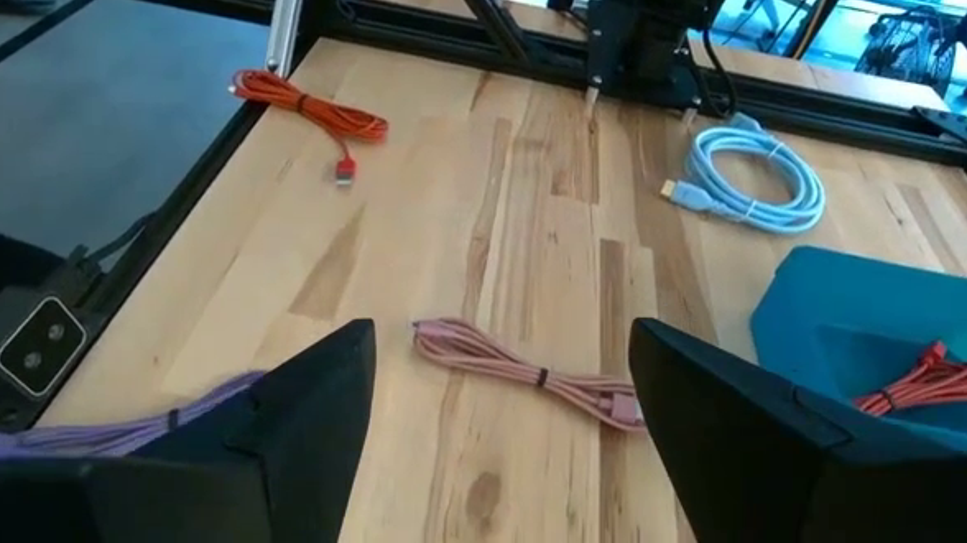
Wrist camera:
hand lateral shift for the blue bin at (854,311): Right by 10.8 in
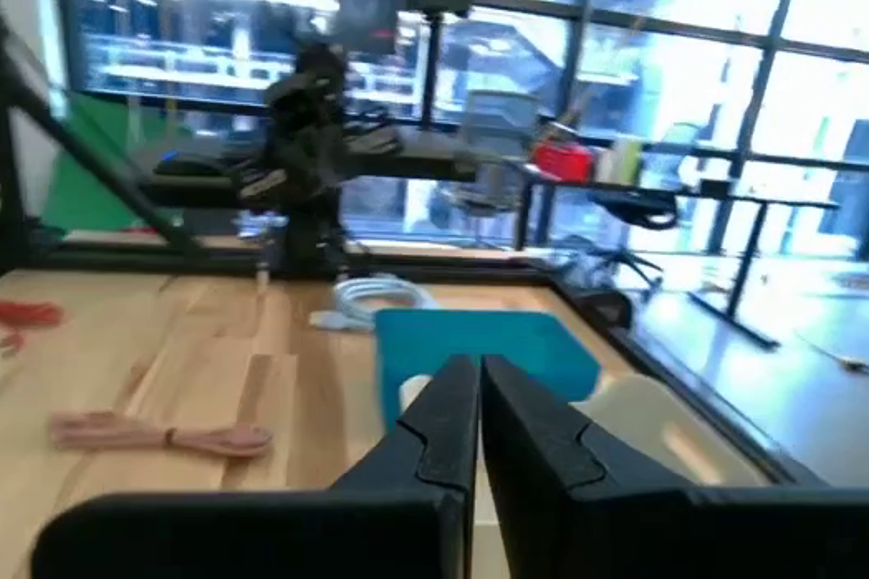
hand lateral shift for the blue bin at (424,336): Left by 0.7 in
